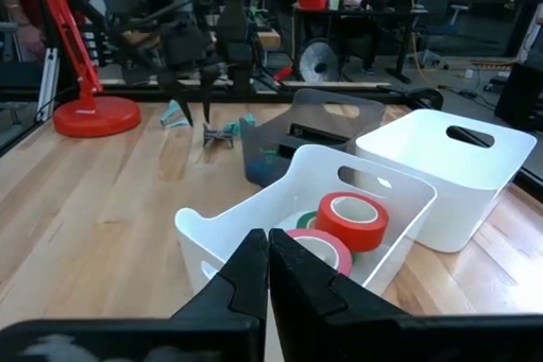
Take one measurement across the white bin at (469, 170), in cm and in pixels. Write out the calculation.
Real size ~ 14.6 cm
Edge pixels: (383, 127), (495, 202)
Apparent size = sqrt((495 - 383)**2 + (202 - 127)**2) = 135 px
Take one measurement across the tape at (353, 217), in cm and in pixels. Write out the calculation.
Real size ~ 5.6 cm
Edge pixels: (318, 211), (385, 233)
Apparent size = sqrt((385 - 318)**2 + (233 - 211)**2) = 71 px
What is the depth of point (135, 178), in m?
0.46
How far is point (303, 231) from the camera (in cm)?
27.0
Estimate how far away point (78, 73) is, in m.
0.61
